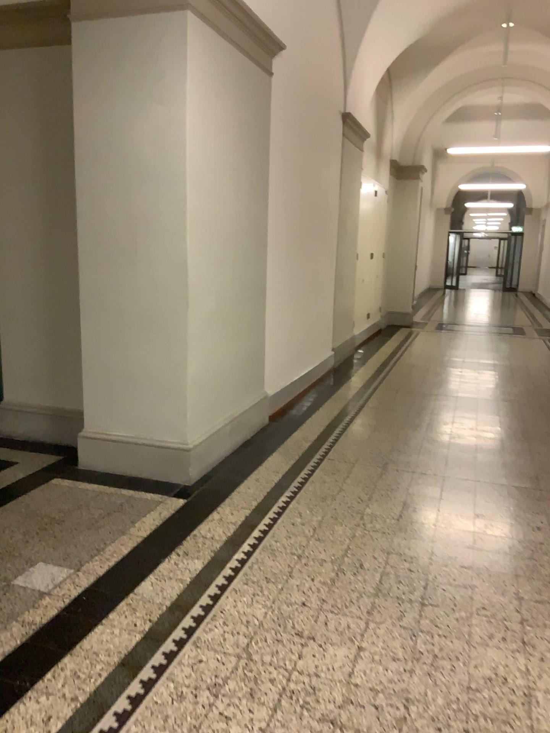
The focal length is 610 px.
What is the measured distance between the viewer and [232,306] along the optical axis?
435 cm

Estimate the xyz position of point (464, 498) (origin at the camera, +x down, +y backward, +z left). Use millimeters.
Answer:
(869, -3811, -1182)

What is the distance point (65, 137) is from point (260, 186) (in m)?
1.40

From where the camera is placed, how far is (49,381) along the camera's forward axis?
182 inches

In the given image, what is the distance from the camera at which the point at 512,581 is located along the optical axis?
2865 millimetres

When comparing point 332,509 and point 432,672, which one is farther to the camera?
point 332,509

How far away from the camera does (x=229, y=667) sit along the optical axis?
2.22 metres

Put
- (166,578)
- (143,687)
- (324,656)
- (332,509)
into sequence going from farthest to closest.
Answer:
(332,509), (166,578), (324,656), (143,687)

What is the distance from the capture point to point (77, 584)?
2.72 m

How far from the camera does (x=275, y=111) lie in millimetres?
4645

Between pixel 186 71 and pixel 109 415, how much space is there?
213 centimetres

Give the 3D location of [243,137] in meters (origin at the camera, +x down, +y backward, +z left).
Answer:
(-1.54, -4.28, 0.21)

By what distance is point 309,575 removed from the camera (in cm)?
287

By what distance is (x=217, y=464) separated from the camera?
4.25m

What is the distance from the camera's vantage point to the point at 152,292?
3740 millimetres

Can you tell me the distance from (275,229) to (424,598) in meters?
3.01

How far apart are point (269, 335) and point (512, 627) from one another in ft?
9.57

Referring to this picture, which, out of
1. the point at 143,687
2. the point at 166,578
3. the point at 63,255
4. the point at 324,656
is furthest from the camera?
the point at 63,255

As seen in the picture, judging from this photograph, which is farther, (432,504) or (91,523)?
(432,504)

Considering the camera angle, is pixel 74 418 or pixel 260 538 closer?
pixel 260 538

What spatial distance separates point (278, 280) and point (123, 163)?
1687 mm

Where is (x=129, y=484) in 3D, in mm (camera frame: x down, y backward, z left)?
(786, -3842, 908)

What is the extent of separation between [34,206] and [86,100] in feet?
3.38
